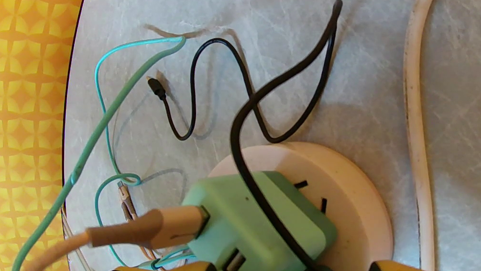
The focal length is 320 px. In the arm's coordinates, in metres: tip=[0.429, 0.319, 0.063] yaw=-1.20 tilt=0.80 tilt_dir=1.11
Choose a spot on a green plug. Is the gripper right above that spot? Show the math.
Green plug: pixel (257, 222)
Where the gripper would land: (300, 263)
Error right in the picture: about -0.016 m
Error up in the picture: about 0.012 m
Picture right, in the arm's axes = (cos(yaw), sin(yaw)) = (cos(-1.20), sin(-1.20)) = (0.362, -0.932)
Picture up, in the arm's axes = (-sin(yaw), cos(yaw)) = (0.932, 0.362)
Move = error right * picture right + error up * picture up = -0.016 * (0.362, -0.932) + 0.012 * (0.932, 0.362) = (0.005, 0.019) m
Goal = tip + move = (0.429, 0.319) + (0.005, 0.019) = (0.434, 0.338) m
Length of the move = sqrt(0.005^2 + 0.019^2) = 0.01965 m
Lined up (within 0.02 m)? 0.01965 < 0.02, so yes
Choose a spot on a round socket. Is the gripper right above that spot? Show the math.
Round socket: pixel (354, 189)
Where the gripper would land: (300, 263)
Error right in the picture: about 0.002 m
Error up in the picture: about 0.019 m
Picture right, in the arm's axes = (cos(yaw), sin(yaw)) = (cos(-1.20), sin(-1.20)) = (0.362, -0.932)
Picture up, in the arm's axes = (-sin(yaw), cos(yaw)) = (0.932, 0.362)
Move = error right * picture right + error up * picture up = 0.002 * (0.362, -0.932) + 0.019 * (0.932, 0.362) = (0.018, 0.005) m
Goal = tip + move = (0.429, 0.319) + (0.018, 0.005) = (0.447, 0.324) m
Length of the move = sqrt(0.018^2 + 0.005^2) = 0.019 m
Lined up (within 0.02 m)? 0.019 < 0.02, so yes
